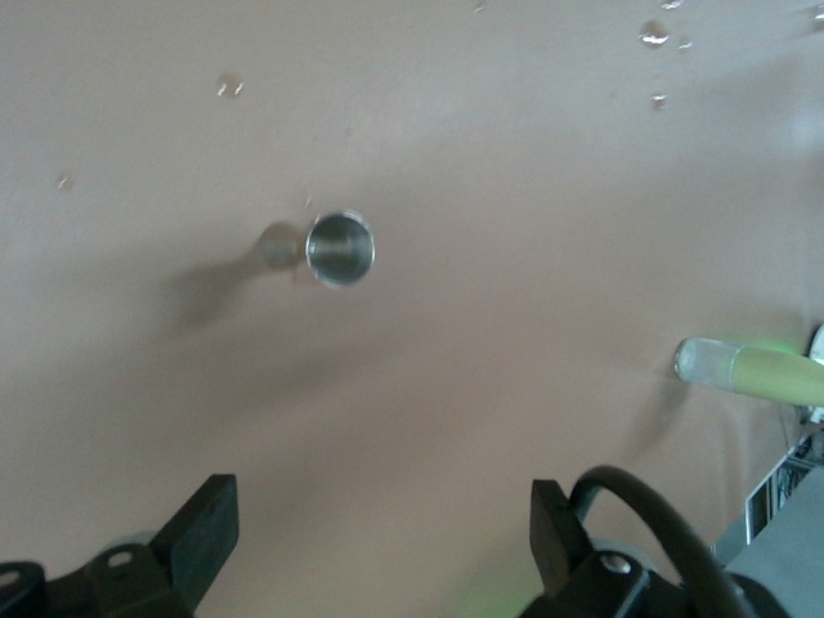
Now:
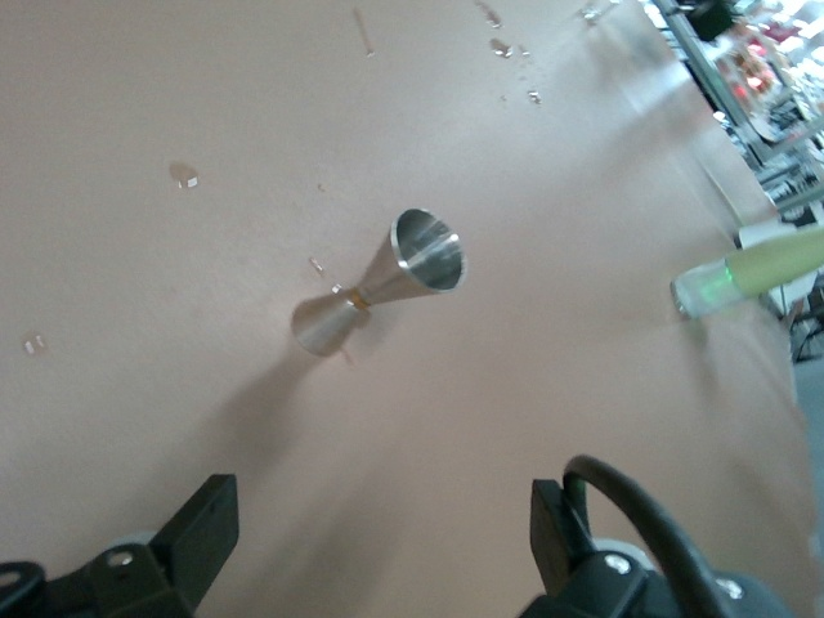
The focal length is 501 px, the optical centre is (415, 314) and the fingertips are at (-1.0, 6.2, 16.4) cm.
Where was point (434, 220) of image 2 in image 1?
[357, 226]
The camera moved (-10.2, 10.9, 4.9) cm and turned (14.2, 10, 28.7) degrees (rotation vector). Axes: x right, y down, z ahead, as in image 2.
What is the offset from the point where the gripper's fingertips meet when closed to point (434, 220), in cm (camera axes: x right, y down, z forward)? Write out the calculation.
Match in image 1: (357, 226)
Lens distortion: small
With the camera's turn undone = (357, 226) rotated by (-14.2, -10, -28.7) degrees = (264, 407)
Disparity in y = 407 - 220 = 187 px
Pixels from centre = 407 - 314 = 93 px
Depth = (focal length * move down - pixels from centre * move ahead) / disparity = (501 * 10.9 - 93 * 4.9) / 187 = (5460.9 - 455.7) / 187 = 5005.2 / 187 = 26.8 cm
Right of the camera = (x - centre x) * depth / focal length = (434 - 415) * 26.8 / 501 = 1.0 cm
Down from the camera = (y - centre y) * depth / focal length = (220 - 314) * 26.8 / 501 = -5.0 cm
From the fingertips = (right, down, depth) - fingertips = (1.0, -5.0, 26.8) - (-1.0, 6.2, 16.4) = (2.0, -11.2, 10.4) cm
Between the fingers? no
